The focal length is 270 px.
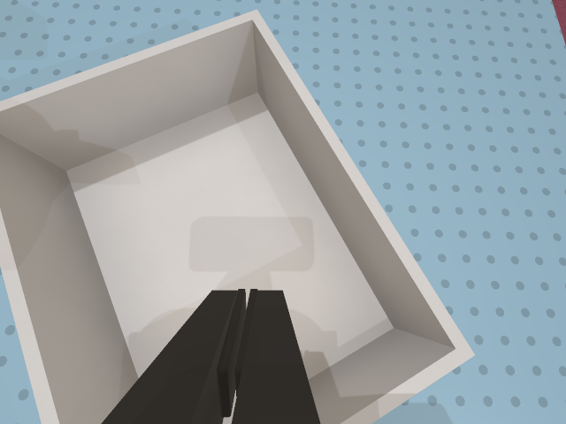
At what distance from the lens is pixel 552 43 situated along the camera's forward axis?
23.3cm

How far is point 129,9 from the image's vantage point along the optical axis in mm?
227

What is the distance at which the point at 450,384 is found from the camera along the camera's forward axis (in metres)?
0.162

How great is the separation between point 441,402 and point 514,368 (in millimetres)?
50

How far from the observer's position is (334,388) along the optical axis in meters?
0.130

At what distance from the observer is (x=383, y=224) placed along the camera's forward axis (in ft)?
0.401

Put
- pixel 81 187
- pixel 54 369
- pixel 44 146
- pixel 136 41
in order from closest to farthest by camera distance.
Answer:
pixel 54 369 → pixel 44 146 → pixel 81 187 → pixel 136 41

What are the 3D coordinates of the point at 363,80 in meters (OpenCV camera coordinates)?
(0.063, -0.104, 0.216)

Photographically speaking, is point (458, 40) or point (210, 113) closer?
point (210, 113)

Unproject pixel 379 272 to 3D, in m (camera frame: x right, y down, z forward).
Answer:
(0.052, 0.032, 0.147)

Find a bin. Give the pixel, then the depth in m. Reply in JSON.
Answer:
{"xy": [196, 215], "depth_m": 0.180}

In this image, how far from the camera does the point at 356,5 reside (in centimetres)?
23.7

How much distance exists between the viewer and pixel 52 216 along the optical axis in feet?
0.487

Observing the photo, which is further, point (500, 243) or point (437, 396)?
point (500, 243)

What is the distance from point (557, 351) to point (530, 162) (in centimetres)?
12.8

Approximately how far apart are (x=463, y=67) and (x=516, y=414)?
9.62 inches

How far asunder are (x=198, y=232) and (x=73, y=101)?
96 mm

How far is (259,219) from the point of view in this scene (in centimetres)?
18.1
